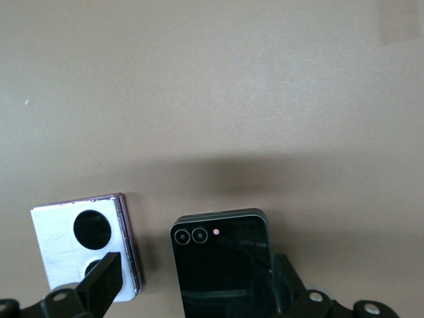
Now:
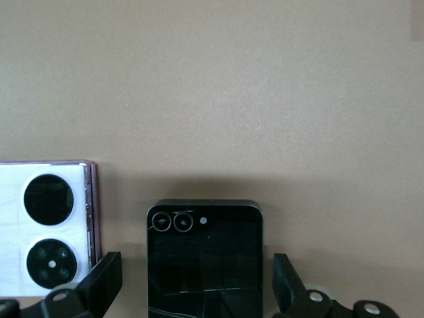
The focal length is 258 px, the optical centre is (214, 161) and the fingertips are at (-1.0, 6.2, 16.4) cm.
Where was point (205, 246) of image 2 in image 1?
[220, 252]
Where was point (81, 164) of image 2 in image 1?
[111, 198]
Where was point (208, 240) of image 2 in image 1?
[222, 247]
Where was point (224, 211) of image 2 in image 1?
[232, 222]
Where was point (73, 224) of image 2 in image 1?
[114, 246]
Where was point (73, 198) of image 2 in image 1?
[110, 226]
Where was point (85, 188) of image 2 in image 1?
[117, 217]
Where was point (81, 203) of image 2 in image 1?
[116, 229]
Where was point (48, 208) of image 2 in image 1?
[92, 236]
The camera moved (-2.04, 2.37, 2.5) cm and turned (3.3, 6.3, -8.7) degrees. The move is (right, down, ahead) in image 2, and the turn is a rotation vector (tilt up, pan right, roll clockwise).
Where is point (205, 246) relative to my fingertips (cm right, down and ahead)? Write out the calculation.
In image 1: (220, 252)
Lens distortion: small
Corrected for the turn = (220, 252) rotated by (-3.3, -6.3, 8.7) degrees = (176, 267)
Shift in x = 176 - 205 = -29 px
Pixels from centre = 176 - 214 = -38 px
Depth = (focal length × move right - pixels from centre × move ahead) / shift = (258 × (-2.04) - (-38) × 2.5) / (-29) = (-526.32 - (-95)) / (-29) = -431.32 / (-29) = 14.9 cm
Right of the camera = (x - centre x) × depth / focal length = (205 - 214) × 14.9 / 258 = -0.5 cm
Down from the camera = (y - centre y) × depth / focal length = (246 - 161) × 14.9 / 258 = 4.9 cm
Offset = (right, down, depth) - fingertips = (-0.5, 4.9, 14.9) - (-1.0, 6.2, 16.4) = (0.5, -1.3, -1.5) cm
Between the fingers? maybe
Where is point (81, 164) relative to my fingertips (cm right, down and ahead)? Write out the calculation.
In image 1: (111, 198)
Lens distortion: small
Corrected for the turn = (111, 198) rotated by (-3.3, -6.3, 8.7) degrees = (70, 196)
Shift in y = 196 - 164 = 32 px
Pixels from centre = 196 - 161 = 35 px
Depth = (focal length × move down - pixels from centre × move ahead) / shift = (258 × 2.37 - 35 × 2.5) / 32 = (611.46 - 87.5) / 32 = 523.96 / 32 = 16.4 cm
Right of the camera = (x - centre x) × depth / focal length = (81 - 214) × 16.4 / 258 = -8.5 cm
Down from the camera = (y - centre y) × depth / focal length = (164 - 161) × 16.4 / 258 = 0.2 cm
Offset = (right, down, depth) - fingertips = (-8.5, 0.2, 16.4) - (-1.0, 6.2, 16.4) = (-7.5, -6.0, 0.0) cm
Between the fingers? no
